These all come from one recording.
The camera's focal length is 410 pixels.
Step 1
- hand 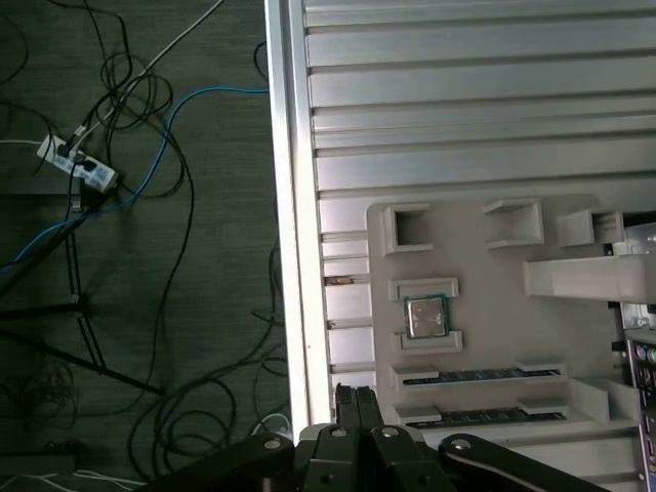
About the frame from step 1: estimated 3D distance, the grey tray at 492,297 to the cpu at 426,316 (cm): 7
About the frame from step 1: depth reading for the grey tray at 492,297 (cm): 37
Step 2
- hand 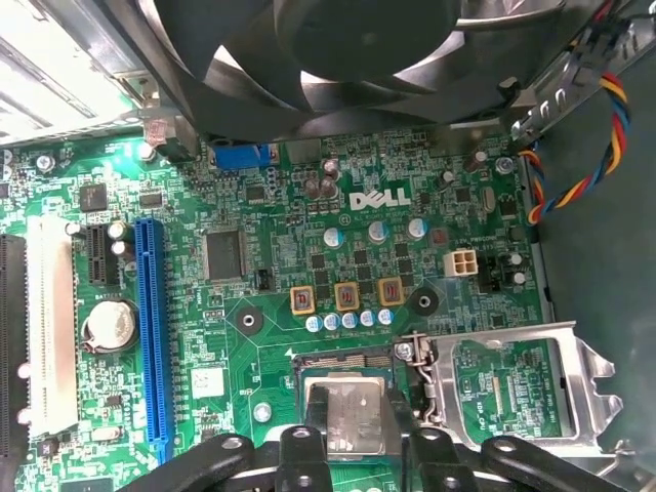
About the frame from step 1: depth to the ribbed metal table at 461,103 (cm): 38
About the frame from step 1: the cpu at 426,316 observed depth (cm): 35
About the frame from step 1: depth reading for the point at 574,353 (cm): 37
